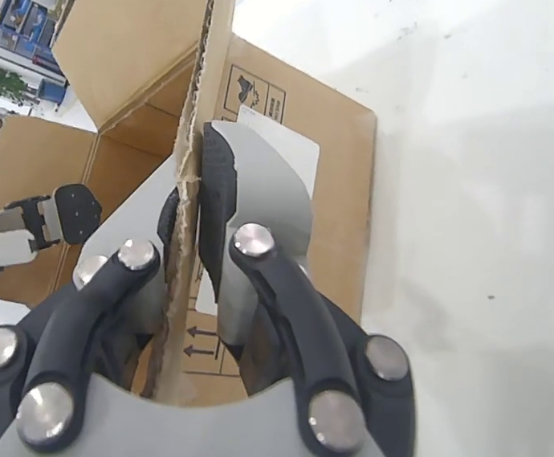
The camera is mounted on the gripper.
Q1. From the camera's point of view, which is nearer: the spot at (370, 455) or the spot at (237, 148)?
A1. The spot at (370, 455) is nearer.

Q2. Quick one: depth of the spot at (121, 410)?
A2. Depth: 0.060 m.

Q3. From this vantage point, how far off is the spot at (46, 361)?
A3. That's 0.061 m.

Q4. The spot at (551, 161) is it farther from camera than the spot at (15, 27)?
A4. no

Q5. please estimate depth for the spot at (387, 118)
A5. 0.316 m or so.

